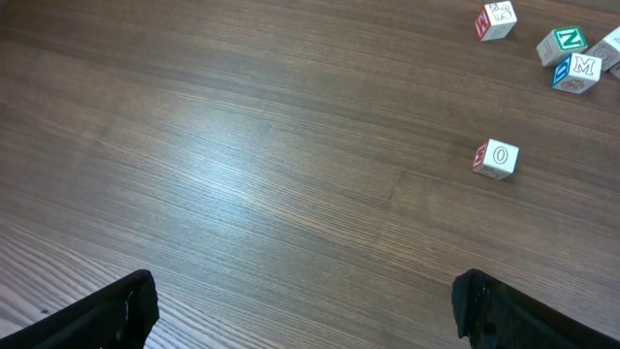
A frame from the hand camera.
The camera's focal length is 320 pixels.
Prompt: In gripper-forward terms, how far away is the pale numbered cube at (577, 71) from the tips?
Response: About 299 mm

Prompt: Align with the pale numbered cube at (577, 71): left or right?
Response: Right

